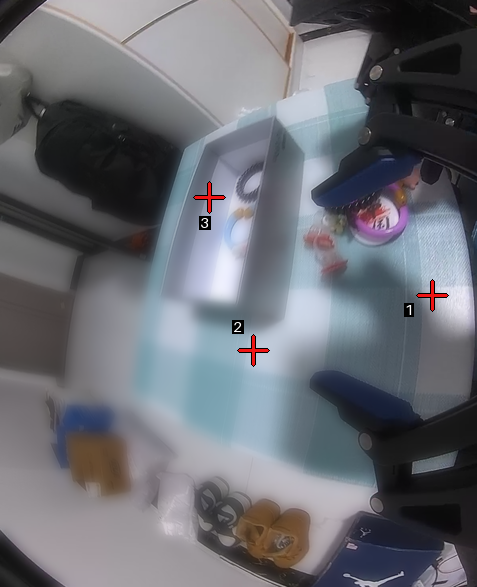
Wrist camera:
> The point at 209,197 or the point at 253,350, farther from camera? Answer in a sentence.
The point at 209,197 is the farther one.
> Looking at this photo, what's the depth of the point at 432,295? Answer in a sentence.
It's roughly 13.1 centimetres from the lens.
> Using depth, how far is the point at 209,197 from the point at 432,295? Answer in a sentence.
The distance is about 23.4 centimetres.
